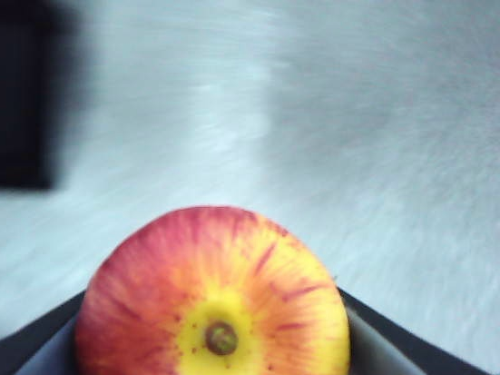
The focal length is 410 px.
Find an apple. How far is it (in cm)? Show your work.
Position in the image: (212, 308)
Opposite edges: (77, 320), (347, 320)
Size in the image = 347 - 77 = 270 px
Physical size: about 6.4 cm
Distance from the camera = focal length * physical size / size in the image = 410 * 6.4 / 270 = 9.7 cm
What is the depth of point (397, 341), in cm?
9.6
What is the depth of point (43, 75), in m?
0.25
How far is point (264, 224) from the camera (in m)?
0.10
